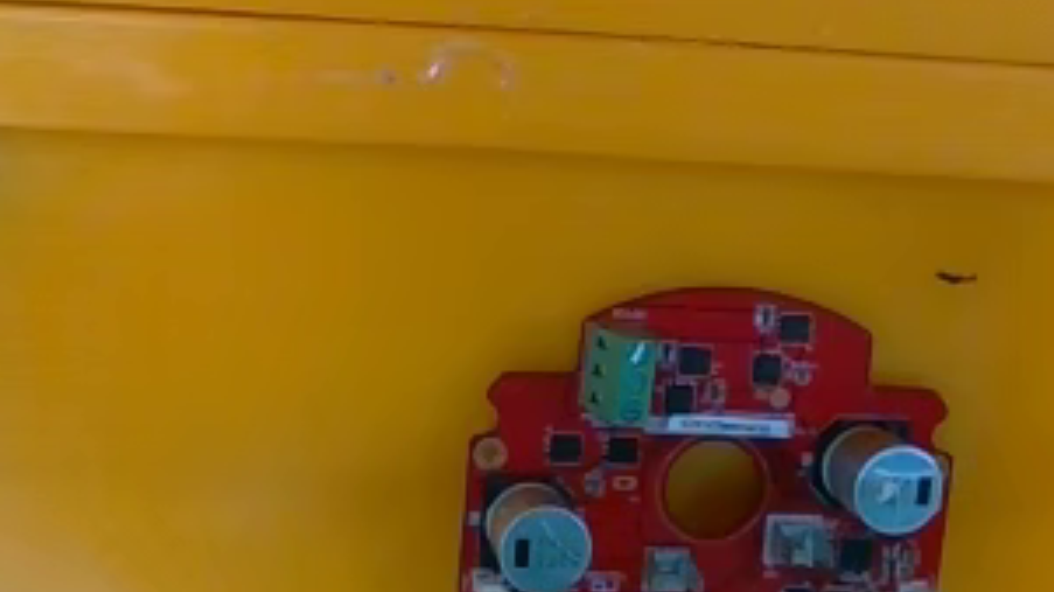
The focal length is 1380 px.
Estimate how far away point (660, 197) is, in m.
0.243
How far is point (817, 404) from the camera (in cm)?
25.2
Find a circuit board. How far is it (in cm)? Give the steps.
Location: (702, 523)
Endpoints: (466, 513), (945, 539)
Size in pixels = sqrt((945 - 466)**2 + (539 - 513)**2) = 480 px
Real size ~ 9.0 cm
Depth = focal length * real size / size in pixels = 1380 * 9.0 / 480 = 25.9 cm
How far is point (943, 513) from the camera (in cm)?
25.7
